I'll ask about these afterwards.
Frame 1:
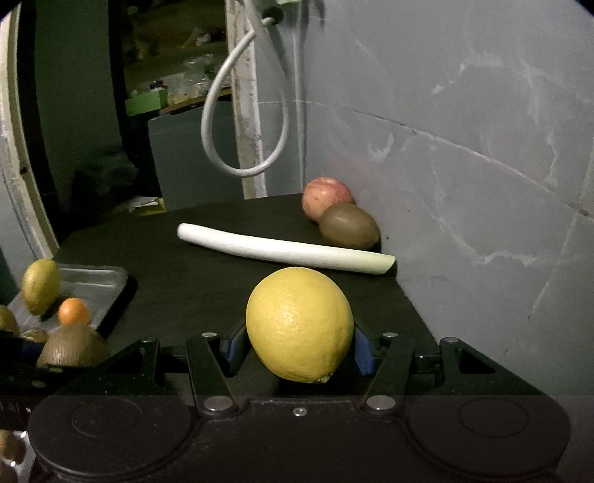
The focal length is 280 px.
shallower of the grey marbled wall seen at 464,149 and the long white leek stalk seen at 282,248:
grey marbled wall
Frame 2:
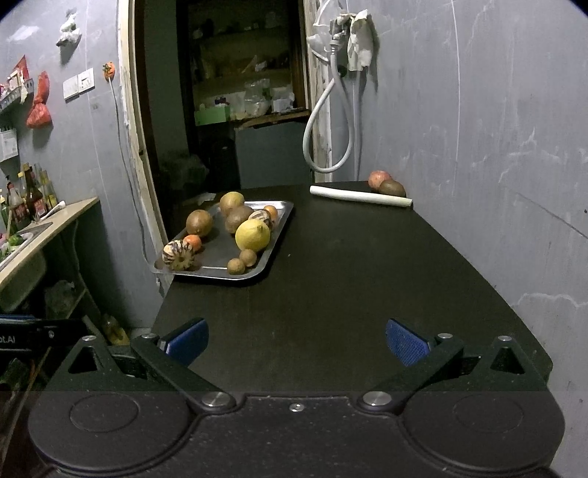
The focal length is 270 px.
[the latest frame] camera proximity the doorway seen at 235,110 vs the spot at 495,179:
spot at 495,179
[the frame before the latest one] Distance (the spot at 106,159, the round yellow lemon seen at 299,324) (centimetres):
168.9
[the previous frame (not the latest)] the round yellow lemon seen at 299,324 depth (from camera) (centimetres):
10.9
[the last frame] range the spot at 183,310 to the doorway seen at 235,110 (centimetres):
207.4
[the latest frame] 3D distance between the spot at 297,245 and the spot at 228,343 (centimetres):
23.0
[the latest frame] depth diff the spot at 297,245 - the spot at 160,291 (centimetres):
-73.0
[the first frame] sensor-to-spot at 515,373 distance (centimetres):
11.7
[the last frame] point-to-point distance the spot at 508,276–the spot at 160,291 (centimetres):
132.1
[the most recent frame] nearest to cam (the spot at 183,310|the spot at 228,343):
spot at 228,343
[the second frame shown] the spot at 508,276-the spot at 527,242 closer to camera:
spot at 527,242
